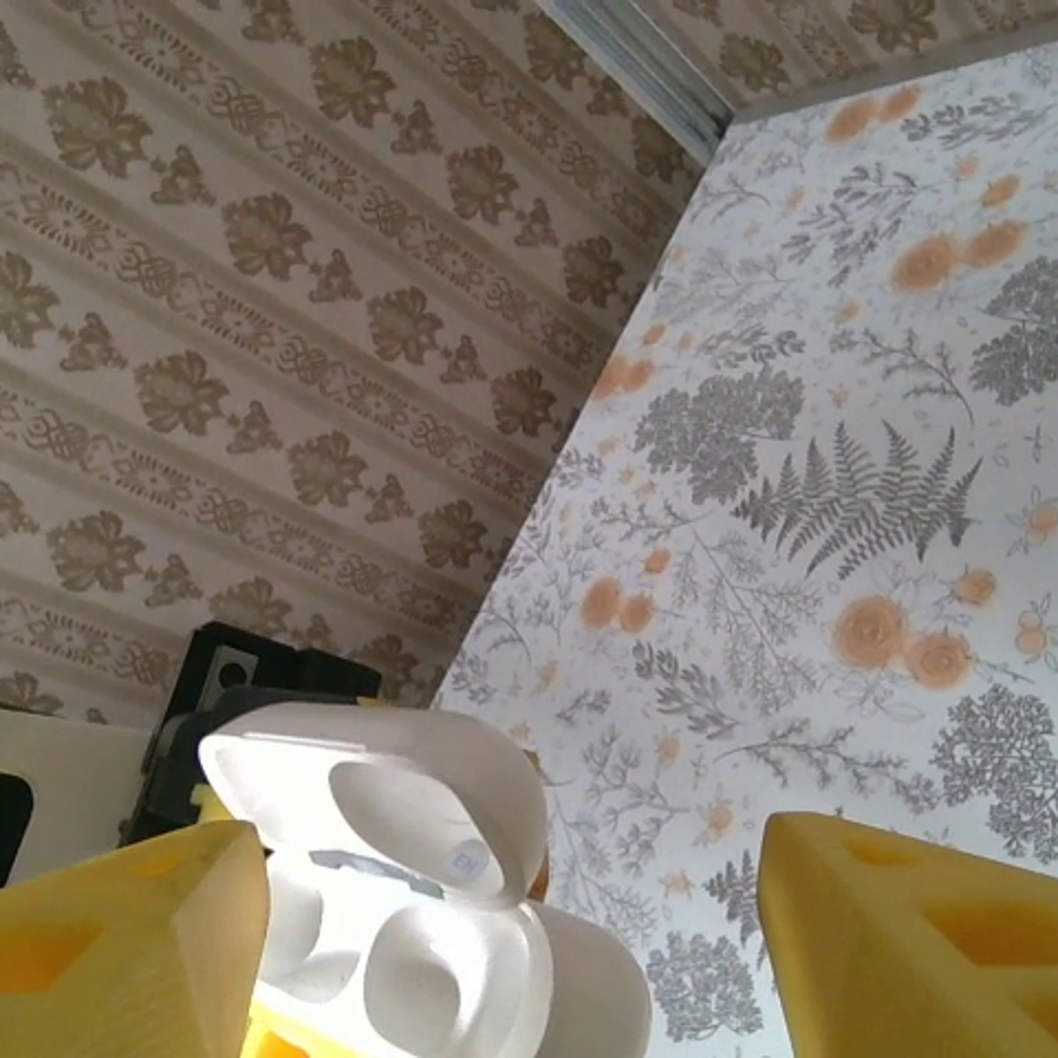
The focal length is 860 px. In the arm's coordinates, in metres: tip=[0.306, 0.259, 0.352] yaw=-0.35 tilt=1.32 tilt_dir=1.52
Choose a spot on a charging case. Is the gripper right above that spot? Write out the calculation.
Charging case: at (400, 816)
Where the gripper would land: (513, 856)
Gap right in the picture ≈ -0.008 m
Gap up in the picture ≈ 0.005 m
Picture right, in the arm's axes = (cos(yaw), sin(yaw)) = (cos(-0.35), sin(-0.35)) = (0.939, -0.343)
Picture up, in the arm's axes = (-sin(yaw), cos(yaw)) = (0.343, 0.939)
Move = gap right × picture right + gap up × picture up = -0.008 × (0.939, -0.343) + 0.005 × (0.343, 0.939) = (-0.006, 0.007) m
Goal = tip + move = (0.306, 0.259) + (-0.006, 0.007) = (0.300, 0.266) m
Distance to move = √((-0.006)² + 0.007²) = 0.009 m
Lined up (within 0.02 m)? 0.009 < 0.02, so yes
